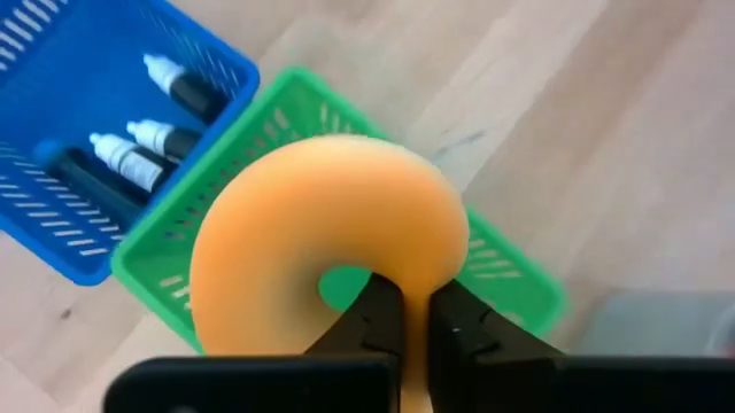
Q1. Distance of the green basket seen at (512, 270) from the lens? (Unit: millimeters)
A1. 165 millimeters

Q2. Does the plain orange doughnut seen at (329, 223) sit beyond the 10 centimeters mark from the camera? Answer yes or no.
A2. No

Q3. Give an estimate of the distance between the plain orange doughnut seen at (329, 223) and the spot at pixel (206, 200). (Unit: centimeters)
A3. 9.7 centimeters

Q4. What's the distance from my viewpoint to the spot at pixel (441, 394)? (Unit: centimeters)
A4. 7.5 centimeters

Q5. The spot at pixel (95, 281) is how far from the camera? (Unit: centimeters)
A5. 14.4 centimeters

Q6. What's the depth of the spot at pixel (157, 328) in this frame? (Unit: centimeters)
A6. 19.7 centimeters

